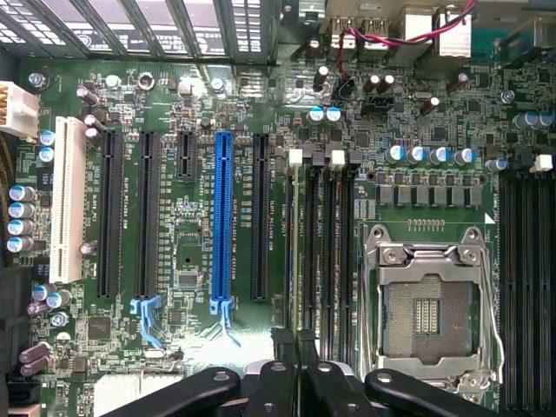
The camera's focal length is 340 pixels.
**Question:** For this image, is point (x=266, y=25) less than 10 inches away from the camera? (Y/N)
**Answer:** Y

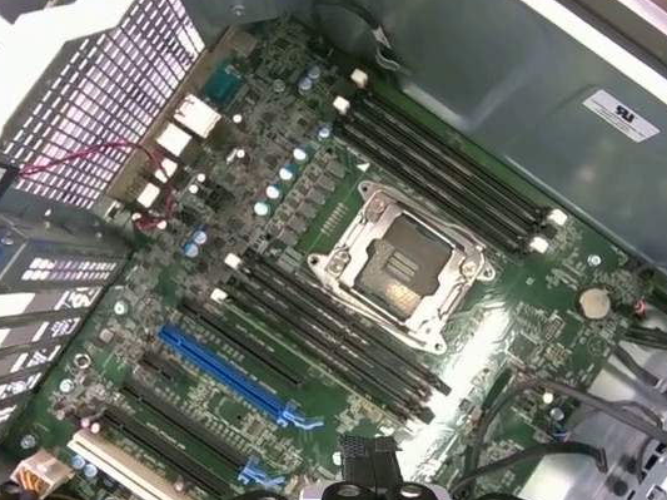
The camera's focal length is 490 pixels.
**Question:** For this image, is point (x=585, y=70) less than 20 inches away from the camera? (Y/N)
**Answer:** Y

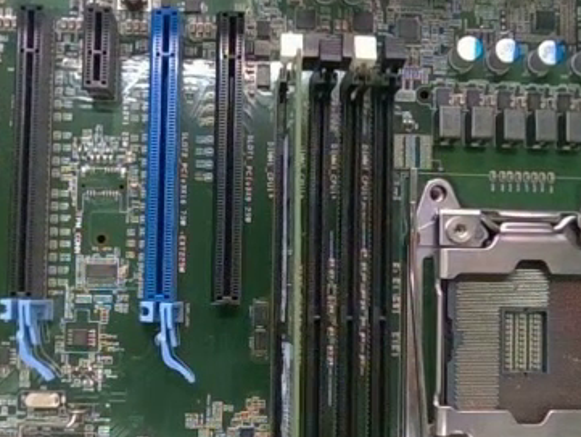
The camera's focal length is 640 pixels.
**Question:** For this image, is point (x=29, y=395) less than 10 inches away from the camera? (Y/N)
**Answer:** Y

